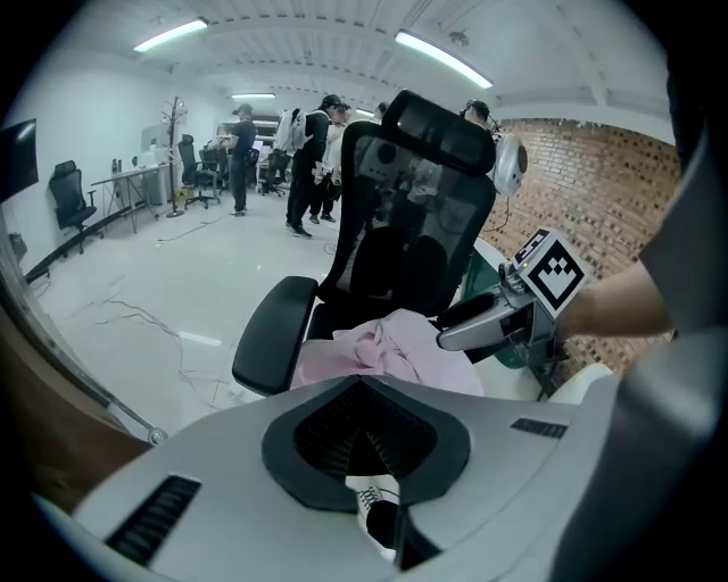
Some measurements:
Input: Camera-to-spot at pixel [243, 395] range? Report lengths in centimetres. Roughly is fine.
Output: 58 centimeters.
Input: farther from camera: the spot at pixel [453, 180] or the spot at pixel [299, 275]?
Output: The spot at pixel [299, 275].
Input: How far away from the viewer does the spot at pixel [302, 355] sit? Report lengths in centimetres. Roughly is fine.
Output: 31 centimeters.
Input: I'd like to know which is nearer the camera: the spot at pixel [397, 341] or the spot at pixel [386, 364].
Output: The spot at pixel [386, 364].
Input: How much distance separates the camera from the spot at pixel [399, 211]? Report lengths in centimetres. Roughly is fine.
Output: 46 centimeters.
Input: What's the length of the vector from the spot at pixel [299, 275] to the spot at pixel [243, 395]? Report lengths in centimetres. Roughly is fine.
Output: 102 centimeters.
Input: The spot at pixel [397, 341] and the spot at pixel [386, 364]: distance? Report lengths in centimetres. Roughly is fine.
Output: 10 centimeters.
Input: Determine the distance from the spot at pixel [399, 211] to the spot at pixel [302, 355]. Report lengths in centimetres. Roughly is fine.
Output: 44 centimeters.
